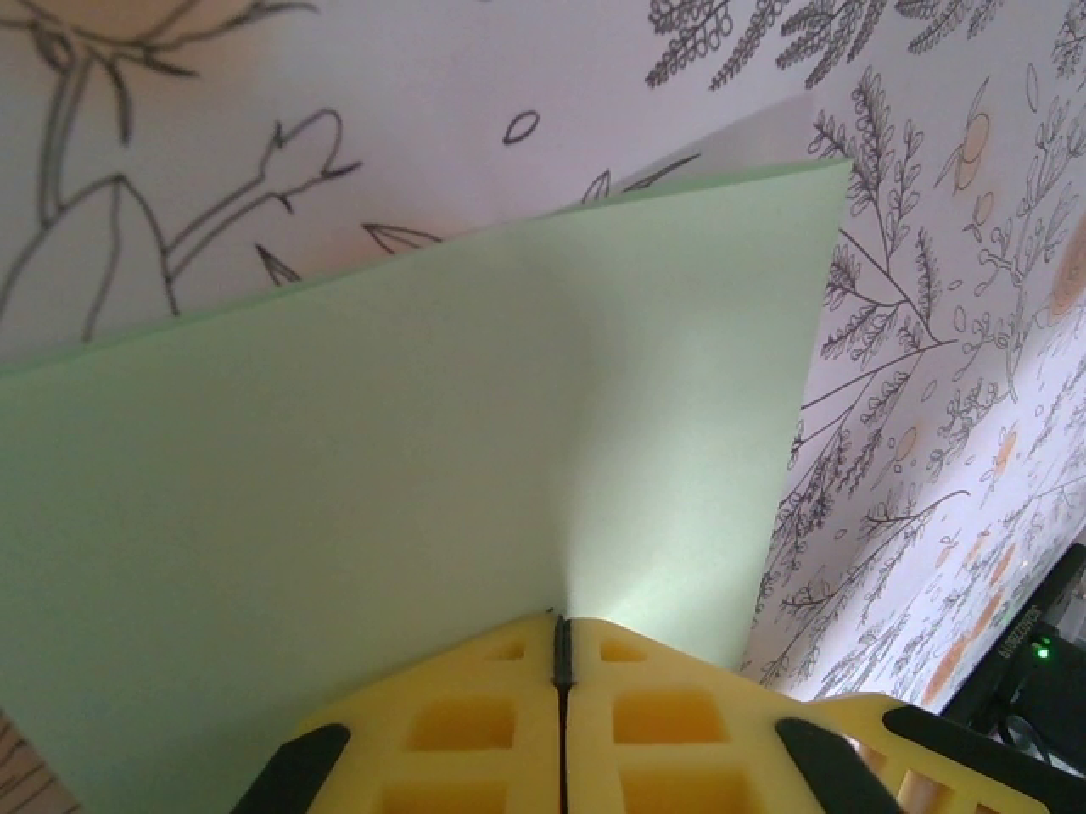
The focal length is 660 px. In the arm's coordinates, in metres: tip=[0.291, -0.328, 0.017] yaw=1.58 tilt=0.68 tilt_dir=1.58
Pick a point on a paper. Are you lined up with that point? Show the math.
Paper: pixel (425, 458)
Going straight down, the gripper lands at: (554, 643)
Gap right in the picture ~ -0.018 m
Gap up in the picture ~ 0.038 m
Picture right, in the arm's axes = (cos(yaw), sin(yaw)) = (cos(1.58), sin(1.58)) = (-0.009, 1.000)
Picture up, in the arm's axes = (-sin(yaw), cos(yaw)) = (-1.000, -0.009)
Move = gap right * picture right + gap up * picture up = -0.018 * (-0.009, 1.000) + 0.038 * (-1.000, -0.009) = (-0.038, -0.018) m
Target = tip + move = (0.291, -0.328) + (-0.038, -0.018) = (0.253, -0.346) m
Distance to move = sqrt((-0.038)**2 + (-0.018)**2) = 0.042 m
Lined up (within 0.02 m)? 0.042 >= 0.02, so no
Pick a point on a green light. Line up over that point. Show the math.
Green light: pixel (1041, 653)
Going straight down, the gripper lands at: (554, 643)
Gap right in the picture ~ 0.347 m
Gap up in the picture ~ -0.226 m
Picture right, in the arm's axes = (cos(yaw), sin(yaw)) = (cos(1.58), sin(1.58)) = (-0.009, 1.000)
Picture up, in the arm's axes = (-sin(yaw), cos(yaw)) = (-1.000, -0.009)
Move = gap right * picture right + gap up * picture up = 0.347 * (-0.009, 1.000) + (-0.226) * (-1.000, -0.009) = (0.223, 0.349) m
Target = tip + move = (0.291, -0.328) + (0.223, 0.349) = (0.514, 0.021) m
Distance to move = sqrt(0.223**2 + 0.349**2) = 0.414 m
Already lined up (within 0.02 m)? 0.414 >= 0.02, so no
